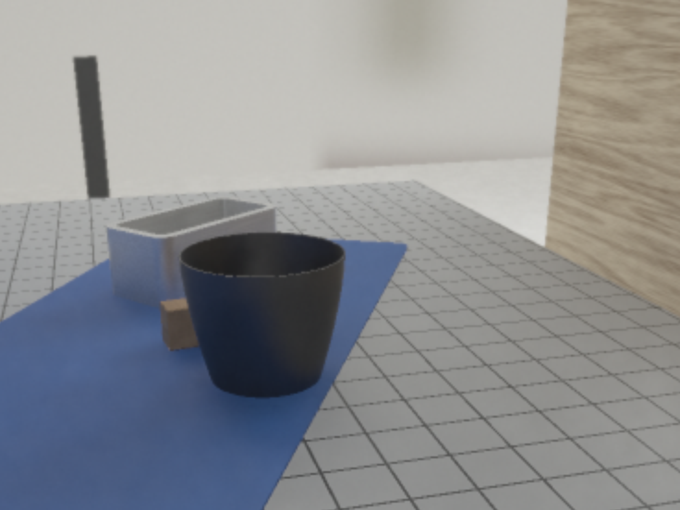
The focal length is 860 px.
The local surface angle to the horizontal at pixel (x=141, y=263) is 90°.
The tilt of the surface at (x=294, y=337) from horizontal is 79°.
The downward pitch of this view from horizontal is 16°.
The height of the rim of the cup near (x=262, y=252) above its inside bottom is 74 mm.
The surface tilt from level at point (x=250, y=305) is 83°.
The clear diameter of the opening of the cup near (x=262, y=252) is 94 mm.
